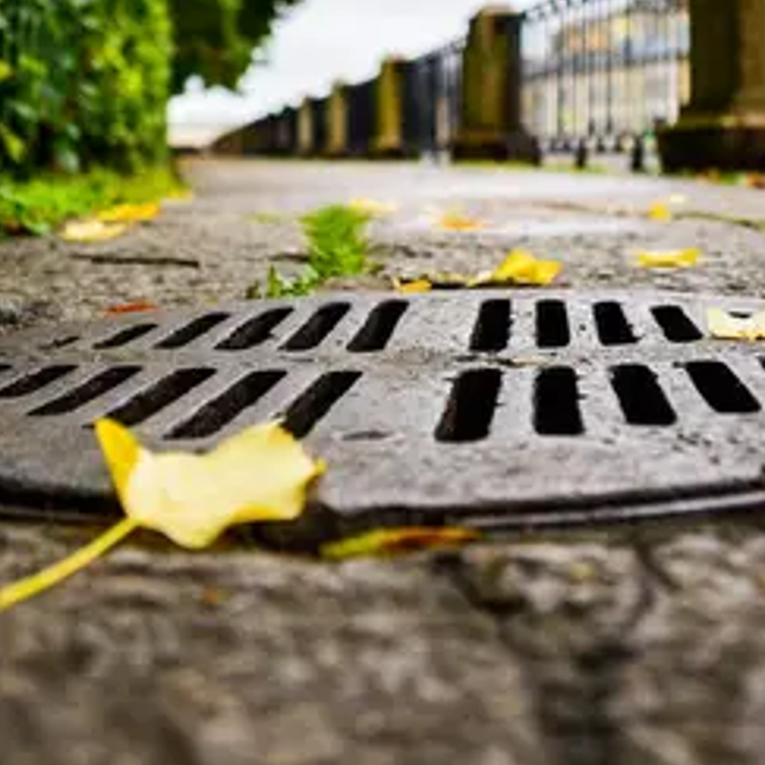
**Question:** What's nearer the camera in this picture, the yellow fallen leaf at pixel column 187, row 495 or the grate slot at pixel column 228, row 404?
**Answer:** yellow fallen leaf

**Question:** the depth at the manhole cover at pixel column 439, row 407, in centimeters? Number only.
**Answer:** 75.1

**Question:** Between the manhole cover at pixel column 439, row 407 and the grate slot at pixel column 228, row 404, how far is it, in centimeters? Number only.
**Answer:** 11.1

